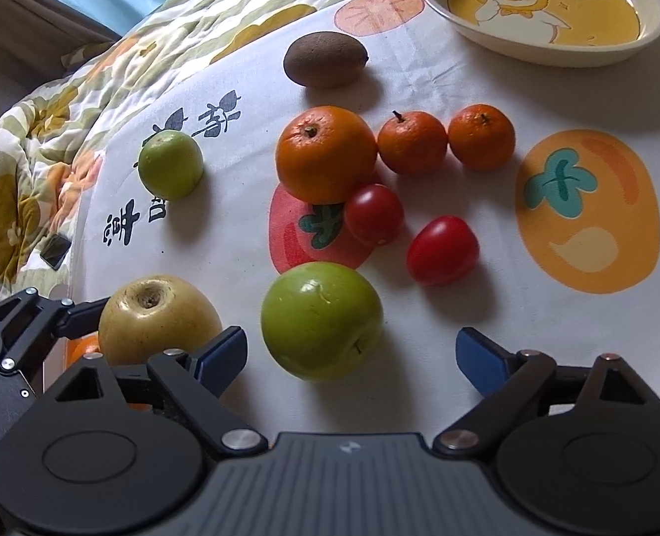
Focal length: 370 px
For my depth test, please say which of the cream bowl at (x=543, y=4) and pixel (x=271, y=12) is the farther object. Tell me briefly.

That would be pixel (x=271, y=12).

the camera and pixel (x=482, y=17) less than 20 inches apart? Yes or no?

yes

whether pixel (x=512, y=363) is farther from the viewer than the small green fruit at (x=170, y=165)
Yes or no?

no

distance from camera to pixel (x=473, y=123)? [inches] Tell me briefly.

The camera is 6.5 inches from pixel (x=473, y=123).

